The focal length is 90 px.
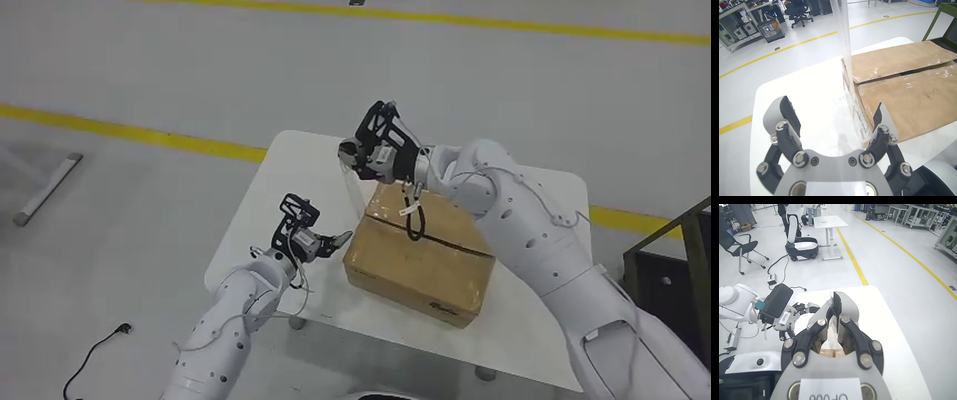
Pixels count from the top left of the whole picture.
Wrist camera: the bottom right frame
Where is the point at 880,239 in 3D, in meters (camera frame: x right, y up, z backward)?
(1.341, 1.707, -2.433)

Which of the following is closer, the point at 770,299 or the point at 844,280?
the point at 770,299

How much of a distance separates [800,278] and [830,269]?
55.2 cm

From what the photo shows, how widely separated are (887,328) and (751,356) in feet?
3.231

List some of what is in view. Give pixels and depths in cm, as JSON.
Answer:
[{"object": "chair", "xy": [741, 247], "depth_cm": 150.0}]

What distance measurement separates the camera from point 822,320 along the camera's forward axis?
0.087 meters

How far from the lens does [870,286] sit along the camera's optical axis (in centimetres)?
64.5

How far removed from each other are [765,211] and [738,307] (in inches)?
314.82

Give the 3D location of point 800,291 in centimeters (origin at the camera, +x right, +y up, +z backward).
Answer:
(-53.1, 11.2, -139.4)

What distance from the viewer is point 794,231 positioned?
158.8cm

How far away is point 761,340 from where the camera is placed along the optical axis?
1.007m

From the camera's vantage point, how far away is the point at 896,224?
3.244 m

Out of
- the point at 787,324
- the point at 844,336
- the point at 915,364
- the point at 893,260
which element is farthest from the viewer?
the point at 893,260

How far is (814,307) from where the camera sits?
270 mm

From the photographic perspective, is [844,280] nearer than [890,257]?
Yes

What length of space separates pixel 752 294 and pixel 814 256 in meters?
1.825

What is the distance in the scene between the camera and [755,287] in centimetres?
151.6

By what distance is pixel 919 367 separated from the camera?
1.134 feet
